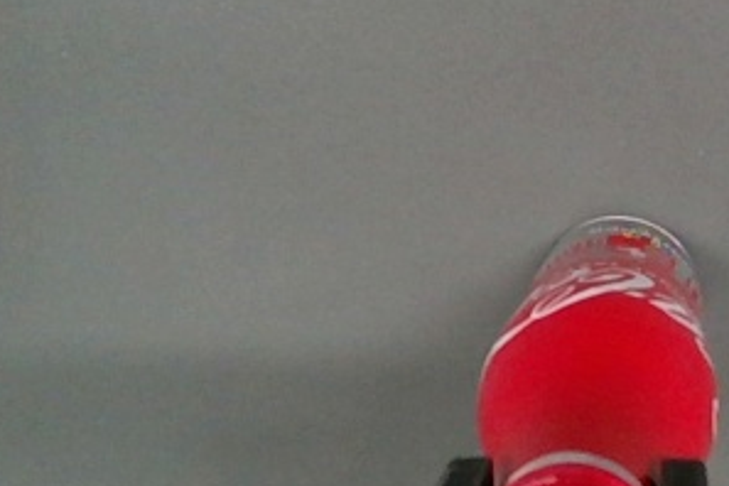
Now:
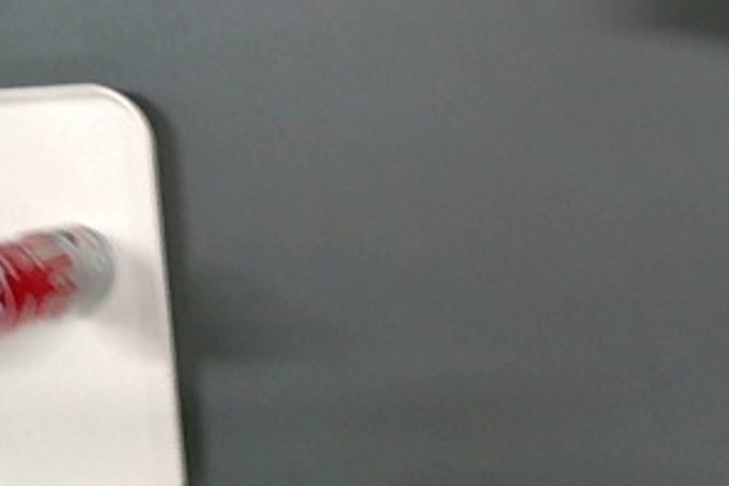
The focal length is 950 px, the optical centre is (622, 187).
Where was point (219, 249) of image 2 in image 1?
out of view
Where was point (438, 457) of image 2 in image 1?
[404, 208]
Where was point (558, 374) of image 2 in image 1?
[630, 68]
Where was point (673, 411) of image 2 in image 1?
out of view
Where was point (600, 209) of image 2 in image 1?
out of view
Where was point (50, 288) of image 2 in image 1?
out of view
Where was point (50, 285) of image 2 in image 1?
out of view
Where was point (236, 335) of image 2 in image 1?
out of view
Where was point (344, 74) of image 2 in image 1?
out of view
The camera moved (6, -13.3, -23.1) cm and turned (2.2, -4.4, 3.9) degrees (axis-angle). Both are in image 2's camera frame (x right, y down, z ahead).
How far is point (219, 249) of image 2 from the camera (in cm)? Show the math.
Match in image 1: out of view, so can't triangulate
Depth ≈ 54.6 cm
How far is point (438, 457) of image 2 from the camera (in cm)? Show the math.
Match in image 1: (404, 208)
Lens distortion: small
With the camera's turn undone = (404, 208) rotated by (-2.2, 4.4, -3.9) degrees = (482, 256)
Disparity in y = 256 − 457 = -201 px
Pixels from centre = 256 − 187 = 69 px
Depth = (focal length × move down − pixels from centre × move ahead) ÷ disparity = (950 × (-13.3) − 69 × (-23.1)) ÷ (-201) = (-12635 − (-1593.9)) ÷ (-201) = -11041.1 ÷ (-201) = 54.9 cm
